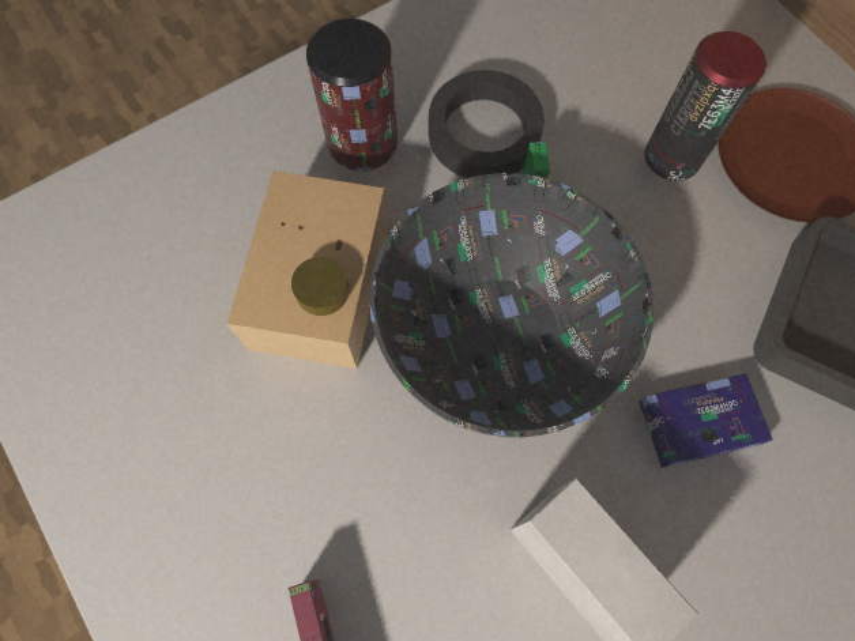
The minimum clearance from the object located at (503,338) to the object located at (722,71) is 111 millimetres.
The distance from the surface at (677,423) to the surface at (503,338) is 152 millimetres.
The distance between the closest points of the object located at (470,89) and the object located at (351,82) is 29 millimetres.
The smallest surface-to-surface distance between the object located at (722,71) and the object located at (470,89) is 97 millimetres.
